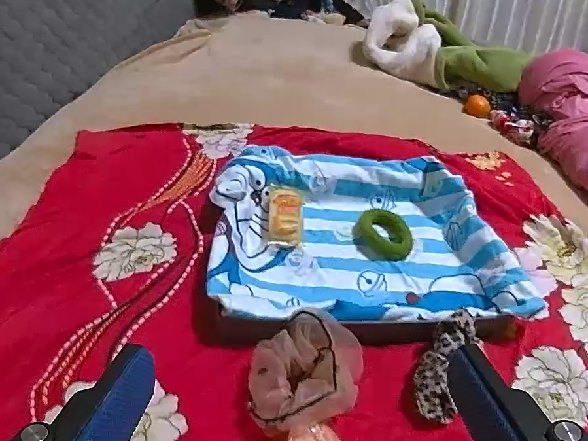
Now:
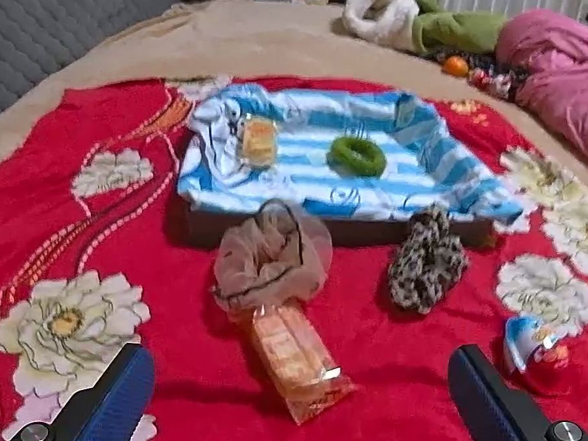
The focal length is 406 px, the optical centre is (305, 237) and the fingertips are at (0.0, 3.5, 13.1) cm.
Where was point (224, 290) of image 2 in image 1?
[261, 411]
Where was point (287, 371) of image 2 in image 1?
out of view
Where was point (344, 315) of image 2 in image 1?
[371, 427]
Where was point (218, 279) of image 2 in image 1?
[253, 396]
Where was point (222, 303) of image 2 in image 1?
[258, 421]
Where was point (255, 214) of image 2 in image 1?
[287, 322]
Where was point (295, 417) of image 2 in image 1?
out of view
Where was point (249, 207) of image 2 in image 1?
[280, 310]
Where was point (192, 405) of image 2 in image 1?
out of view
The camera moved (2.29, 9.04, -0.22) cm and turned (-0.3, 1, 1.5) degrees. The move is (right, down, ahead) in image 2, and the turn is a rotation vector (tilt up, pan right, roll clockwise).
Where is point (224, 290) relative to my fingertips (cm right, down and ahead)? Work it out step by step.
Same point in image 1: (261, 411)
Lens distortion: too large to triangulate
Depth by eye ≈ 28.9 cm
Right of the camera ≈ -5.9 cm
Down from the camera ≈ 3.9 cm
Offset = (right, down, depth) - fingertips = (-5.9, 3.9, 28.9) - (0.0, 3.5, 13.1) = (-5.9, 0.4, 15.8) cm
Between the fingers? no
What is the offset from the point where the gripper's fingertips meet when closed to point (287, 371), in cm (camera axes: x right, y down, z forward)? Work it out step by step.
Same point in image 1: out of view, so can't triangulate
Depth by eye ≈ 23.3 cm
Right of the camera ≈ -1.1 cm
Down from the camera ≈ 8.0 cm
Offset = (right, down, depth) - fingertips = (-1.1, 8.0, 23.3) - (0.0, 3.5, 13.1) = (-1.1, 4.5, 10.2) cm
Between the fingers? no
